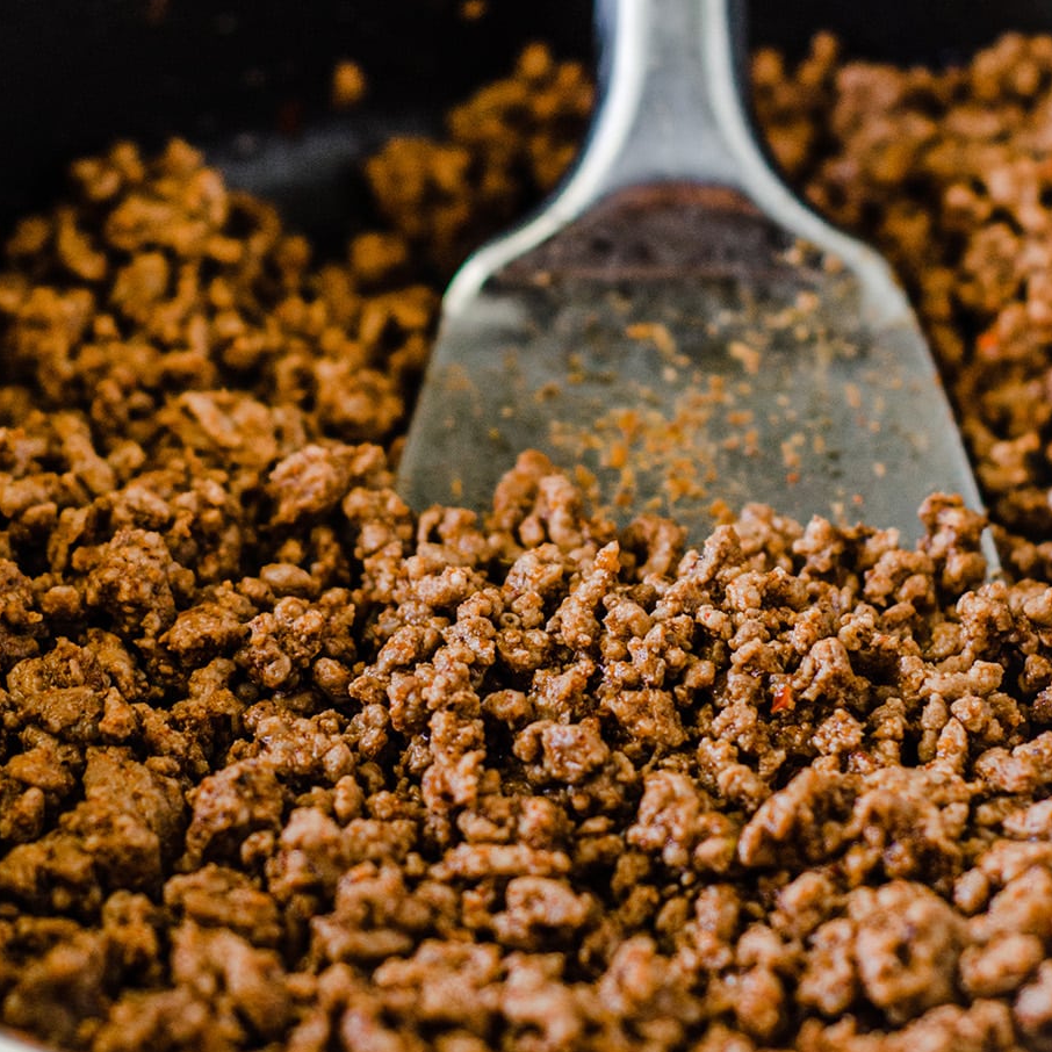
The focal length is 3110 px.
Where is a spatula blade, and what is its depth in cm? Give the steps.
Location: (687, 372)
Edges: (434, 350), (944, 393)
Size in the image = sqrt((944 - 434)^2 + (393 - 350)^2) = 512 px
Actual size: about 7.3 cm
Distance = focal length * actual size / size in the image = 3110 * 7.3 / 512 = 44.3 cm
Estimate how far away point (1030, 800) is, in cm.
38.6
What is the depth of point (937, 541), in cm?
42.1
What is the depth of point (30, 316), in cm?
45.1
